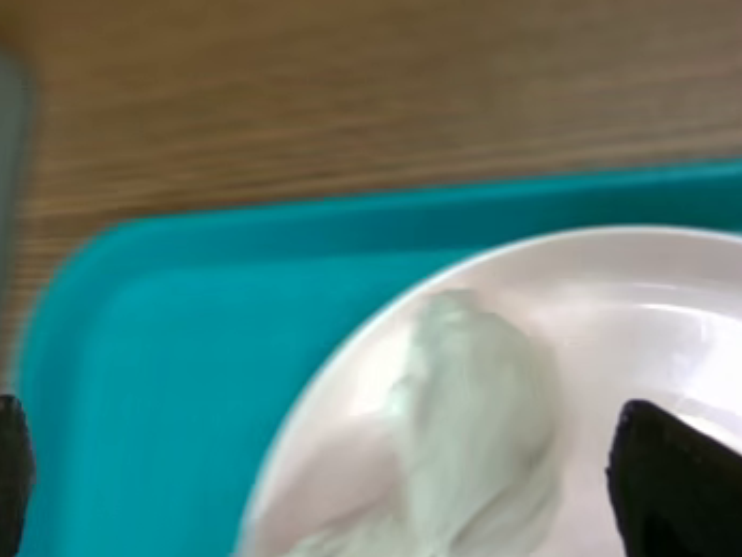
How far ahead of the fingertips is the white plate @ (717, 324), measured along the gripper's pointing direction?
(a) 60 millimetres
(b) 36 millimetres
a
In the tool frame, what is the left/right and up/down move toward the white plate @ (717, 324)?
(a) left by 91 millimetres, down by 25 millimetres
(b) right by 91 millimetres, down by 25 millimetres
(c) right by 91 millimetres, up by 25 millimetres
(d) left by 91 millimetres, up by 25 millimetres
b
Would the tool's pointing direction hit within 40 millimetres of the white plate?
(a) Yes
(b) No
b
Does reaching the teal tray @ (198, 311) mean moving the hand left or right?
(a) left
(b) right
a
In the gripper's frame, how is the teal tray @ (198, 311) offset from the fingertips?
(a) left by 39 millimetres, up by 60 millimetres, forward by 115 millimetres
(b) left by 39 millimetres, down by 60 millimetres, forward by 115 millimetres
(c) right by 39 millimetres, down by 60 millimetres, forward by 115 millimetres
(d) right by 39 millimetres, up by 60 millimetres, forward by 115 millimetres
b
